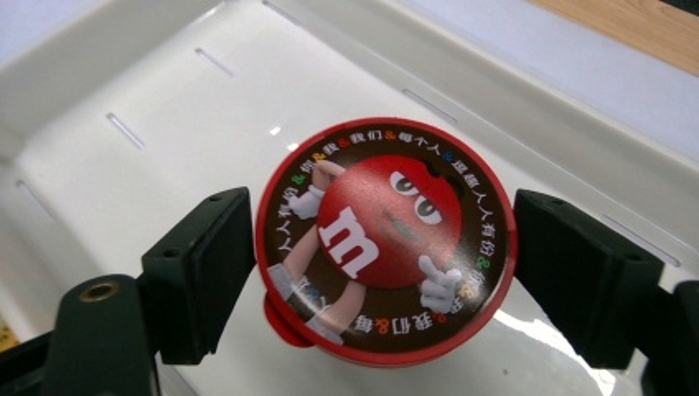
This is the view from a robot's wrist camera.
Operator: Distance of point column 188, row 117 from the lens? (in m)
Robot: 0.195 m
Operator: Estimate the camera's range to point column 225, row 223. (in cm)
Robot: 7.9 cm
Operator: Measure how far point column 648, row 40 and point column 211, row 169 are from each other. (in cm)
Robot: 29.1 cm
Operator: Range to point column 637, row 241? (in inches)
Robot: 6.2 in
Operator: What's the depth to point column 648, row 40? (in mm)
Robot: 238 mm
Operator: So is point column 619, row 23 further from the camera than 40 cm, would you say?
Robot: no
